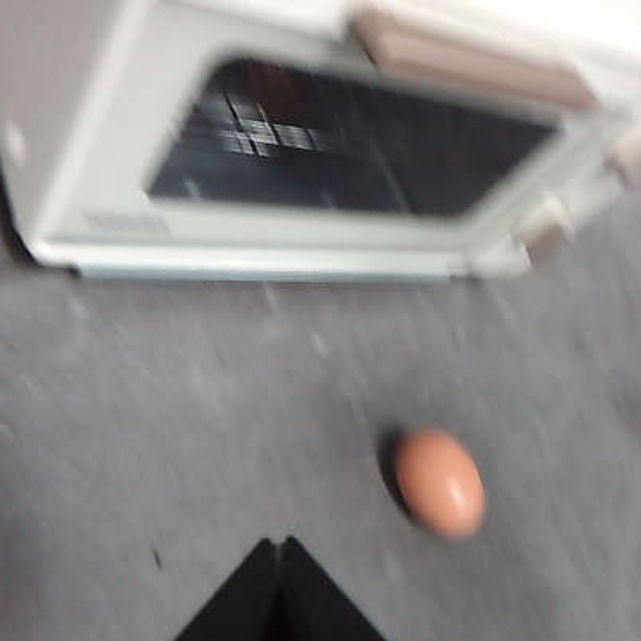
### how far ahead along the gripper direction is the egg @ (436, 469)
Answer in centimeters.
24.5 centimeters.

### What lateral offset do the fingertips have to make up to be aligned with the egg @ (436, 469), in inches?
3.3 inches to the right.

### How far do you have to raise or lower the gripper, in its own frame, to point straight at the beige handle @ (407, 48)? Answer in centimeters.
9.3 centimeters up.

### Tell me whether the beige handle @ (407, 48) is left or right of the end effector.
Right.

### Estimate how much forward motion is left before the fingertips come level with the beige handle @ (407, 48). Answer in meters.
0.188 meters.

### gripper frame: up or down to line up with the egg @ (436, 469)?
Down.

